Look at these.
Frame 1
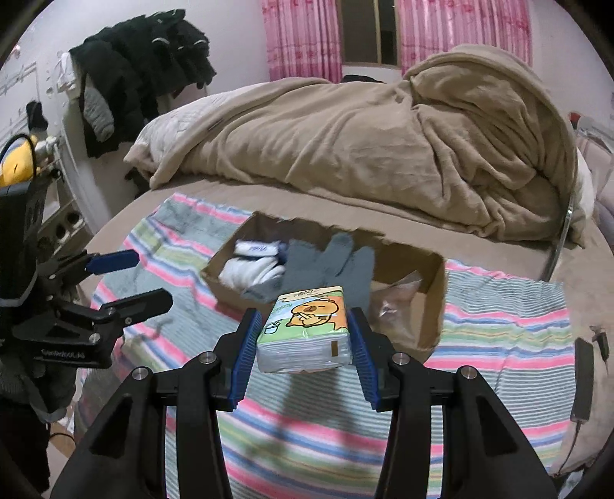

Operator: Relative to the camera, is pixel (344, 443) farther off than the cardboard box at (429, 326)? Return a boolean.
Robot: false
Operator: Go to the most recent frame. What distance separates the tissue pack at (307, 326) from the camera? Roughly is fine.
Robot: 11cm
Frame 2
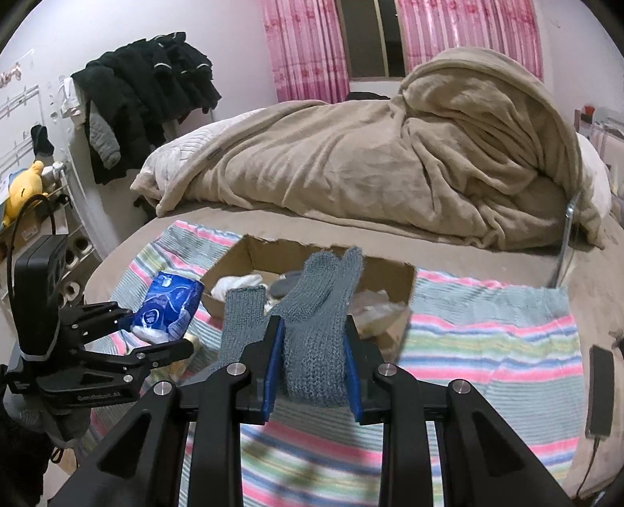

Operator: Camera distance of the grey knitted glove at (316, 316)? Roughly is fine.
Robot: 12cm
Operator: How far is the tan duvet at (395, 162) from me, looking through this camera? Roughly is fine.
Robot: 44cm
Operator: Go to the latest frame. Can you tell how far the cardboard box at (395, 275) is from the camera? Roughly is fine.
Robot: 28cm
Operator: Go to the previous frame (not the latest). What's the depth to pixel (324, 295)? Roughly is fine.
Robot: 14cm
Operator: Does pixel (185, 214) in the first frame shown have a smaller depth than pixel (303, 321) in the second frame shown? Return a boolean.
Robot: false
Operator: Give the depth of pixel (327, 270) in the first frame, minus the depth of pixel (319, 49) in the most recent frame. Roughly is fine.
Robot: -177cm
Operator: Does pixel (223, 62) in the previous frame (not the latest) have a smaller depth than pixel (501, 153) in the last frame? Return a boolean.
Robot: false
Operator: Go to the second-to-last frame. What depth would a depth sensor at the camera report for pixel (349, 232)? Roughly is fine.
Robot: 28cm
